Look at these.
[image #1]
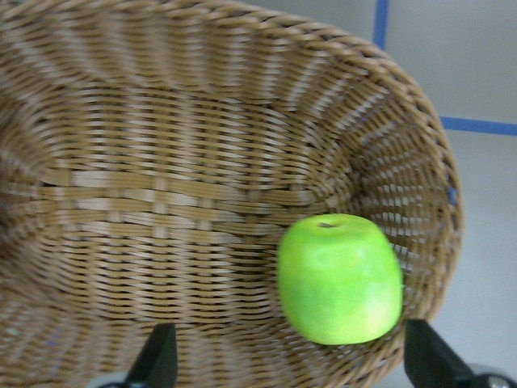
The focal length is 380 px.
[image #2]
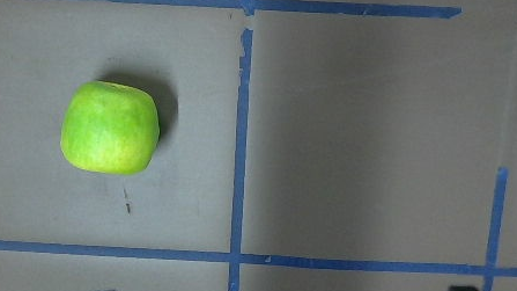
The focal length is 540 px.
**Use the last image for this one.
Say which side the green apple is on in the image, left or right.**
left

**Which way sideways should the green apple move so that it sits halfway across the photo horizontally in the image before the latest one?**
left

